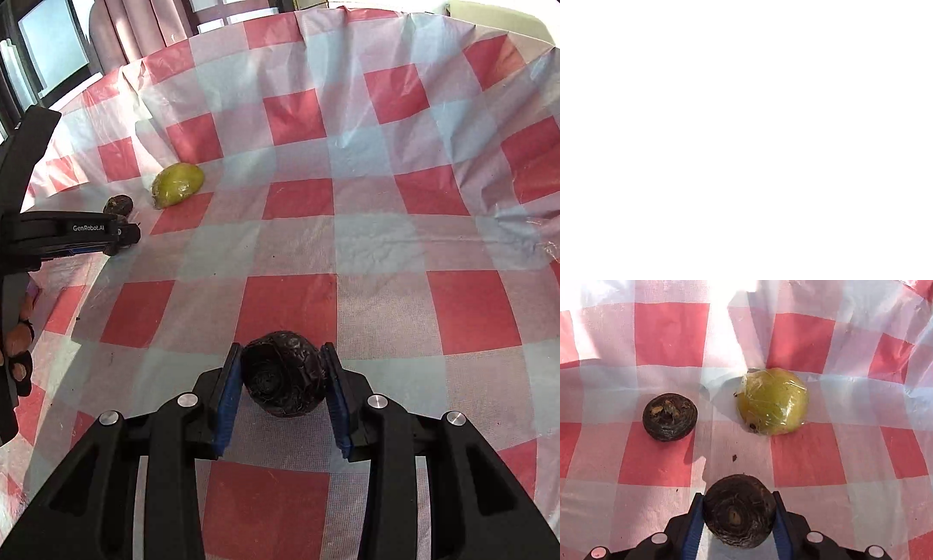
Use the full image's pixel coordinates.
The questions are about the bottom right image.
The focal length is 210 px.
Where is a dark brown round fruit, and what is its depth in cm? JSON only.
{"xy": [739, 511], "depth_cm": 10.1}
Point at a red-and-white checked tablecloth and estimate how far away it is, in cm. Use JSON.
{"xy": [807, 458], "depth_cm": 15.0}
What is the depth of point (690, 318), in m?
0.12
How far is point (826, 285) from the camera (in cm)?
10.5
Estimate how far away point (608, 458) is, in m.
0.14
